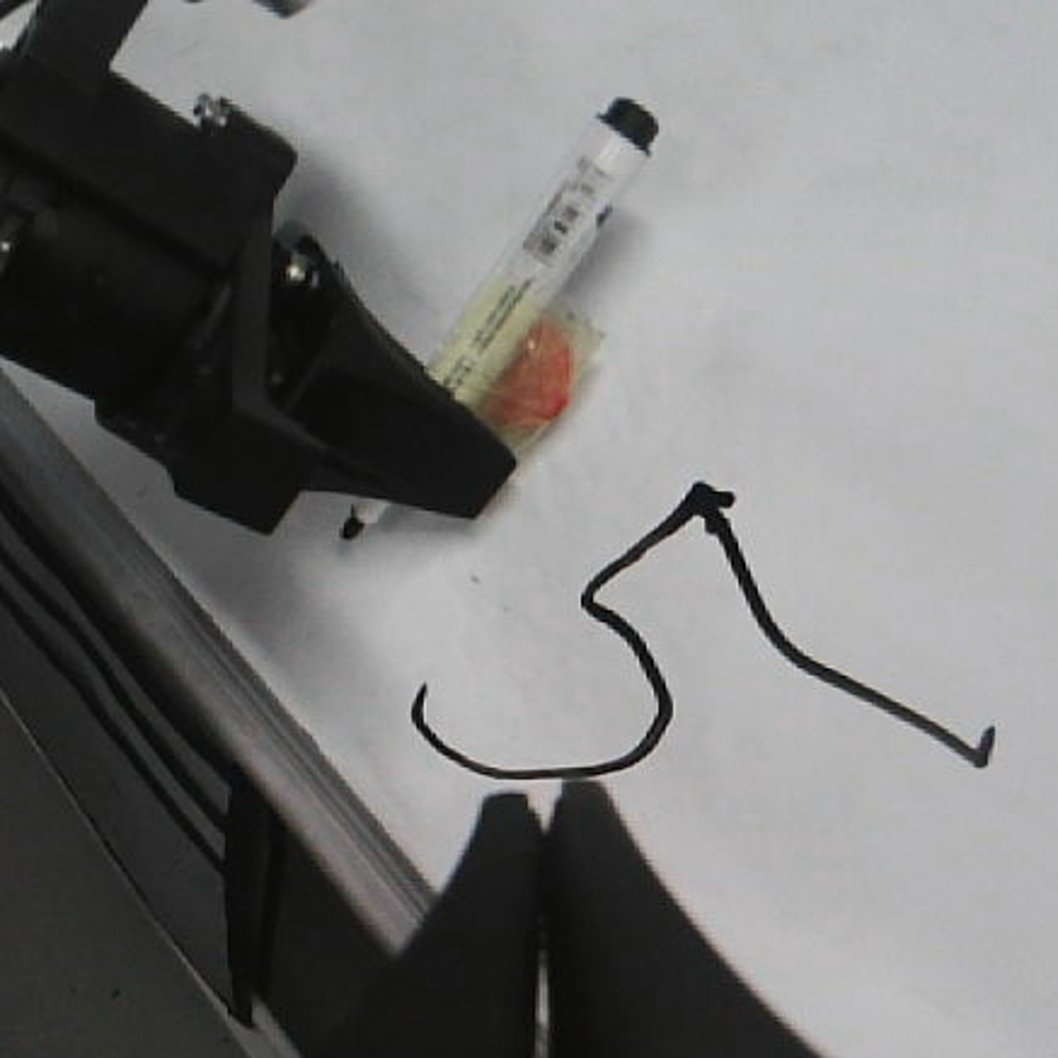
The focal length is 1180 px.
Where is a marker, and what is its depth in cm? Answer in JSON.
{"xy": [497, 320], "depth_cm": 30.3}
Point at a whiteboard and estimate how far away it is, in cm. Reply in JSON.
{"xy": [947, 284], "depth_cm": 27.1}
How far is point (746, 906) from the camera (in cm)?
27.0
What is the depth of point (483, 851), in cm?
9.7
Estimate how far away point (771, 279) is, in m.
0.290
